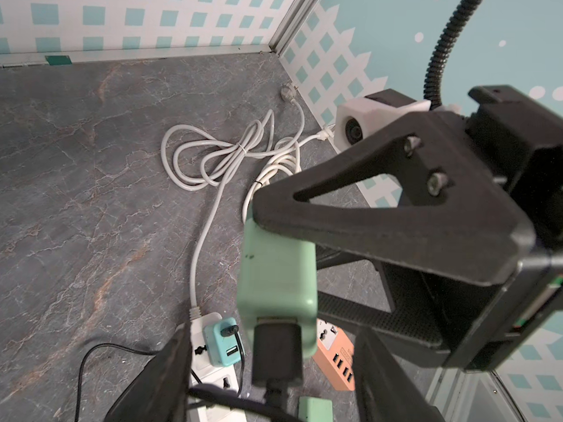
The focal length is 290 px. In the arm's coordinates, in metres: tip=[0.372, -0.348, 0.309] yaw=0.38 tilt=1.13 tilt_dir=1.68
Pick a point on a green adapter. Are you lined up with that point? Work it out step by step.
Green adapter: pixel (278, 264)
Spot straight below the gripper: (271, 350)
Gap right in the picture ≈ -0.004 m
Gap up in the picture ≈ 0.023 m
Picture right, in the arm's axes = (cos(yaw), sin(yaw)) = (cos(0.38), sin(0.38)) = (0.929, 0.371)
Picture up, in the arm's axes = (-sin(yaw), cos(yaw)) = (-0.371, 0.929)
Move = gap right × picture right + gap up × picture up = -0.004 × (0.929, 0.371) + 0.023 × (-0.371, 0.929) = (-0.012, 0.020) m
Target = tip + move = (0.372, -0.348) + (-0.012, 0.020) = (0.360, -0.328) m
Distance to move = √((-0.012)² + 0.020²) = 0.023 m
Lined up (within 0.02 m)? 0.023 ≥ 0.02, so no
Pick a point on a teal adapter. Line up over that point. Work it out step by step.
Teal adapter: pixel (220, 332)
Spot straight below the gripper: (271, 350)
Gap right in the picture ≈ 0.064 m (measured parallel to the ground, though from here the point appears left of the landing spot)
Gap up in the picture ≈ 0.039 m
Picture right, in the arm's axes = (cos(yaw), sin(yaw)) = (cos(0.38), sin(0.38)) = (0.929, 0.371)
Picture up, in the arm's axes = (-sin(yaw), cos(yaw)) = (-0.371, 0.929)
Move = gap right × picture right + gap up × picture up = 0.064 × (0.929, 0.371) + 0.039 × (-0.371, 0.929) = (0.045, 0.060) m
Target = tip + move = (0.372, -0.348) + (0.045, 0.060) = (0.417, -0.288) m
Distance to move = √(0.045² + 0.060²) = 0.075 m
Lined up before moving (within 0.02 m)? 0.075 ≥ 0.02, so no
